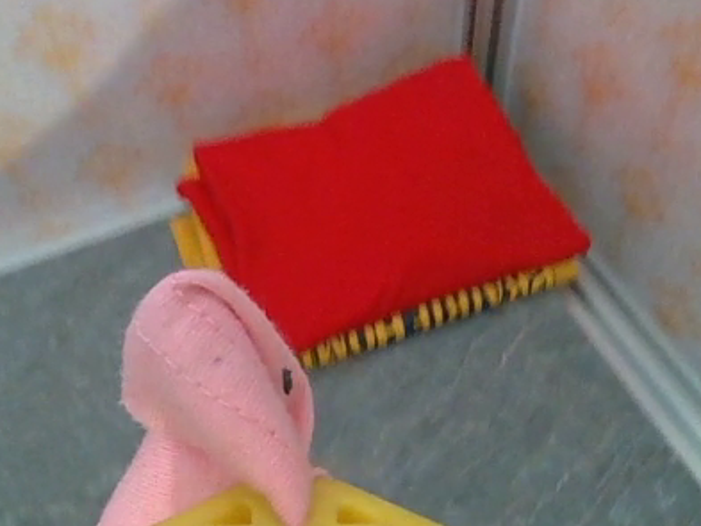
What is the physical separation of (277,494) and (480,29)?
0.59m

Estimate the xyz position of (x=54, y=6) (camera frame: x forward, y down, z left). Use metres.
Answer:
(0.466, -0.179, 0.206)

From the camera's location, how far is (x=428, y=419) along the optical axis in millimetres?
466

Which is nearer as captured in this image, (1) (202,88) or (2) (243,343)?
(2) (243,343)

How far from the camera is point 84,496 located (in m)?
0.44

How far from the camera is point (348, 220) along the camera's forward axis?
0.52m

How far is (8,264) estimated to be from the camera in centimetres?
56.6

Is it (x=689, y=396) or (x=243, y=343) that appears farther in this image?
(x=689, y=396)

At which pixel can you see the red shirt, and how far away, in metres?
(373, 197), 0.532 metres

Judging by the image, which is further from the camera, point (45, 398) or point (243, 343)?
point (45, 398)

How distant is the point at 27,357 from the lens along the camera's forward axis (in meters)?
0.51

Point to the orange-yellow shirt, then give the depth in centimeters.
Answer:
(480, 304), 50.4 centimeters

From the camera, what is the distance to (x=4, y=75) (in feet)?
1.59

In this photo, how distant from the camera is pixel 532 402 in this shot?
472mm

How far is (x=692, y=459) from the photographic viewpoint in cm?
44.5

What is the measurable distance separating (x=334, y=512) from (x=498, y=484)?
0.39 meters

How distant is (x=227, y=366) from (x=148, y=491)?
26mm

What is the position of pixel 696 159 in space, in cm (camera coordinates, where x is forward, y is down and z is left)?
(46.5, -6.7, -22.3)

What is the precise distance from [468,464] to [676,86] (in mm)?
275
